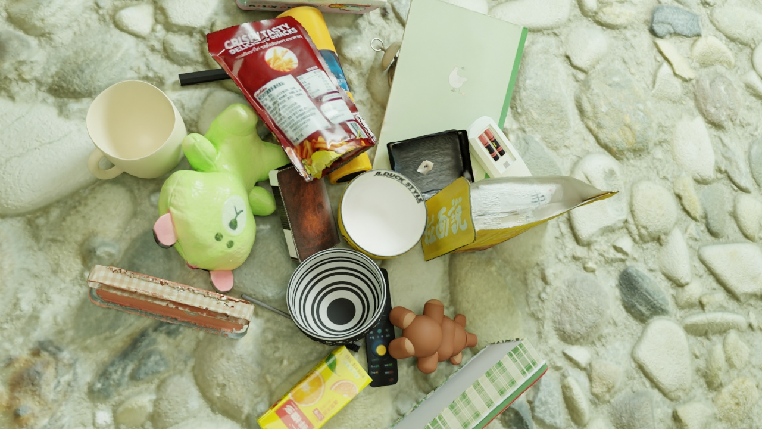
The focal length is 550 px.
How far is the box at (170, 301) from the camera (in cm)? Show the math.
Edges: (87, 281), (249, 321)
Physical span across the line of sight: about 19.3 cm
Apparent span = sqrt((249 - 87)^2 + (321 - 281)^2) = 167 px
Depth = focal length * physical span / apparent span = 550 * 19.3 / 167 = 63.6 cm
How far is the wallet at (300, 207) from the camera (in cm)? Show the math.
Edges: (290, 164), (315, 253)
Physical span across the line of sight: about 11.7 cm
Apparent span = sqrt((315 - 290)^2 + (253 - 164)^2) = 92 px
Depth = focal length * physical span / apparent span = 550 * 11.7 / 92 = 69.9 cm
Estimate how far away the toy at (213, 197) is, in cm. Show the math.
Edges: (256, 114), (179, 255)
Physical span across the line of sight: about 19.4 cm
Apparent span = sqrt((256 - 179)^2 + (255 - 114)^2) = 161 px
Depth = focal length * physical span / apparent span = 550 * 19.4 / 161 = 66.3 cm
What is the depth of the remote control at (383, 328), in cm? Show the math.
Edges: (380, 268), (390, 384)
Physical span across the line of sight: about 15.4 cm
Apparent span = sqrt((390 - 380)^2 + (384 - 268)^2) = 116 px
Depth = focal length * physical span / apparent span = 550 * 15.4 / 116 = 73.0 cm
